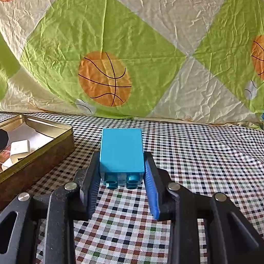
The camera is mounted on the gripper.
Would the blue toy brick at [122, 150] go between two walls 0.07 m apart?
Yes.

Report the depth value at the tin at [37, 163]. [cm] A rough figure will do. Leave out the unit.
22

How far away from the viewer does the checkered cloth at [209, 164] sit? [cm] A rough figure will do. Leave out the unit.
28

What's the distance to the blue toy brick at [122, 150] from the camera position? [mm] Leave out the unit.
113

